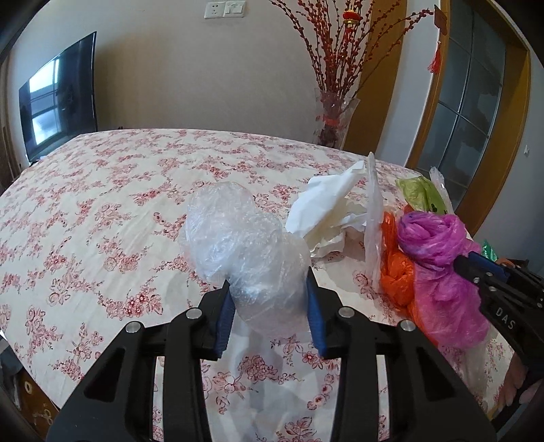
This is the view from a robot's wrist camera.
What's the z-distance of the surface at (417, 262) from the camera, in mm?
160 millimeters or so.
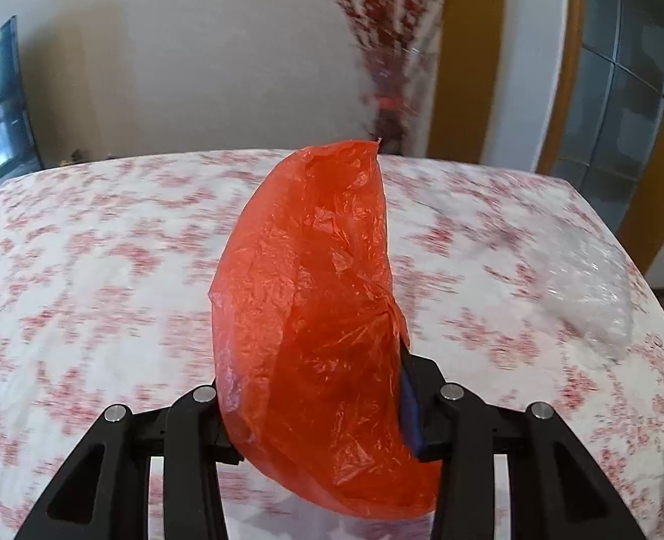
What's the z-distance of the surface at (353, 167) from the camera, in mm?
138 millimeters or so.
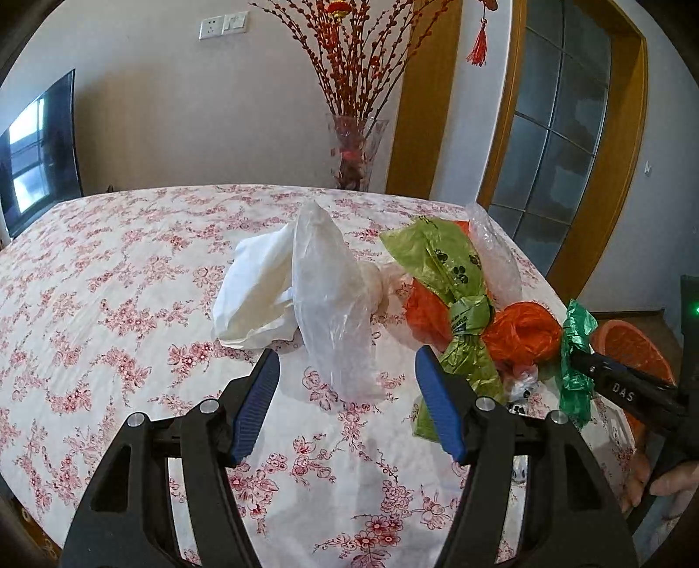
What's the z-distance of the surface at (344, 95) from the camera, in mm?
427 millimeters or so.
